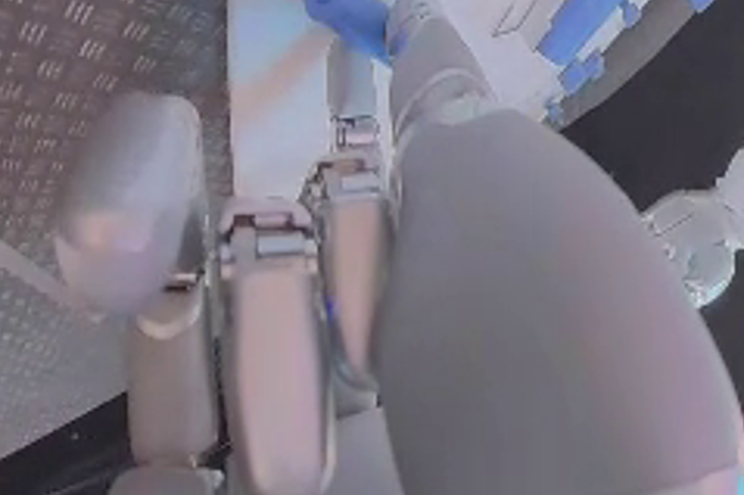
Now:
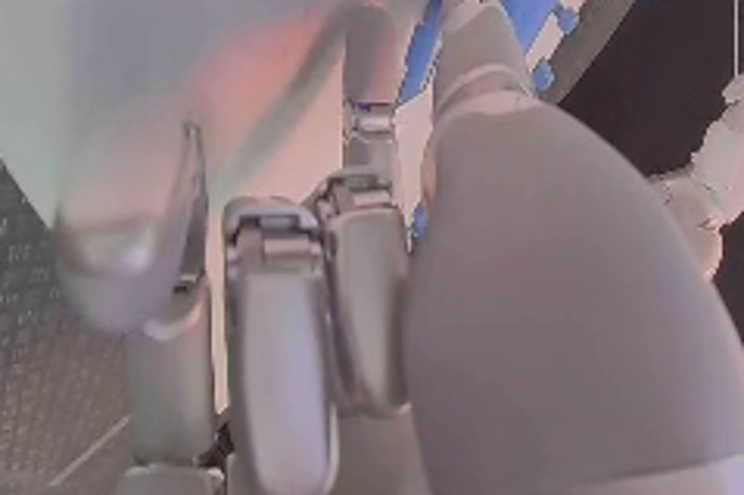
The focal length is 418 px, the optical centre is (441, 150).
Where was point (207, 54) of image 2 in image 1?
out of view
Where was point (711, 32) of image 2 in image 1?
out of view
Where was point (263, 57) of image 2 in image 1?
out of view
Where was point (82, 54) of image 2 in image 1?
out of view
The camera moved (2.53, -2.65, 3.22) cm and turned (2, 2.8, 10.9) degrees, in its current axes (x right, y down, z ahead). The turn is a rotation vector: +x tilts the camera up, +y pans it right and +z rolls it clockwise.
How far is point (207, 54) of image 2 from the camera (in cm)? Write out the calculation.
Match in image 1: out of view, so can't triangulate
Depth ≈ 8.6 cm
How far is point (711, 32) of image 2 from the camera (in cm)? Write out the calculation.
Match in image 1: out of view, so can't triangulate
Depth ≈ 67.4 cm
